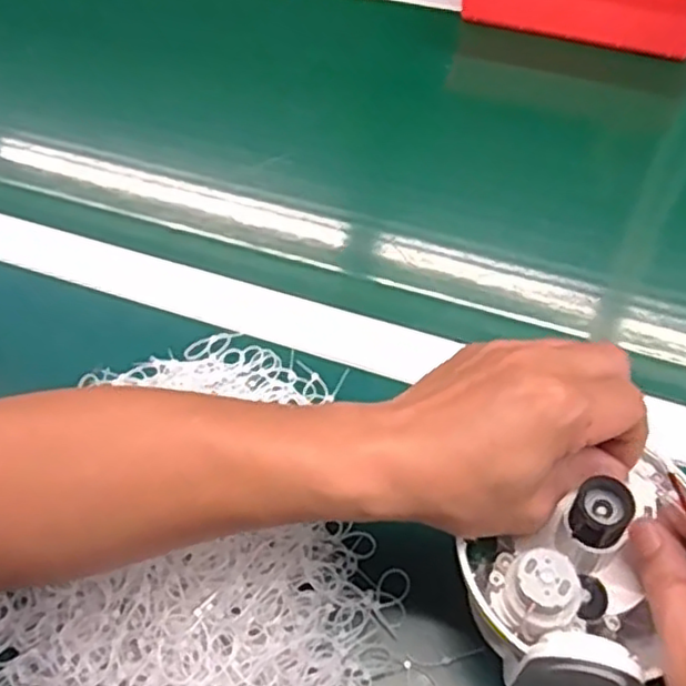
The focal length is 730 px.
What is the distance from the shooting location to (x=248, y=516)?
31.5 cm

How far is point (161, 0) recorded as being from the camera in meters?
0.81

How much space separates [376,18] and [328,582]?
607 mm

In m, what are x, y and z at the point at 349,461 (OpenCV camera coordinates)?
(0.003, 0.049, 0.312)

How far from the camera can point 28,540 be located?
1.034 ft

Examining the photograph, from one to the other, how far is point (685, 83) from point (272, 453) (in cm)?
60.4

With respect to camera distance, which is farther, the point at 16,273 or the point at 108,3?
the point at 108,3

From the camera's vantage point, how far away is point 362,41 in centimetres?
79.5

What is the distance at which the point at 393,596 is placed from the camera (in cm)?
39.7

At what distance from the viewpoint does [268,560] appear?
0.39 m

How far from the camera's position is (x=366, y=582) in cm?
40.3

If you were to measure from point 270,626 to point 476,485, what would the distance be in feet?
0.46

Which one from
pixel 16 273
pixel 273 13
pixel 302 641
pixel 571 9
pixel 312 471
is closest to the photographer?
pixel 312 471

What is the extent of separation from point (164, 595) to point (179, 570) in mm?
14

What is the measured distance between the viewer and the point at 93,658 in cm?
36.7

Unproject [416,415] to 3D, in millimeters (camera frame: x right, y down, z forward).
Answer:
(32, 32, 323)

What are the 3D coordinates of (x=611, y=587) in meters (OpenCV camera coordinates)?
(0.119, 0.108, 0.332)

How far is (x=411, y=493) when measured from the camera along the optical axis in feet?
1.01

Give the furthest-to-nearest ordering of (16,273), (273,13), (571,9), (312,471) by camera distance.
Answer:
(273,13)
(571,9)
(16,273)
(312,471)

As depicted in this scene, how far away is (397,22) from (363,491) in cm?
60.4

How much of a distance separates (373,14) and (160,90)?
0.28m

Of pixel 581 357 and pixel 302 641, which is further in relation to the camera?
pixel 302 641

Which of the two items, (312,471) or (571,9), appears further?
(571,9)
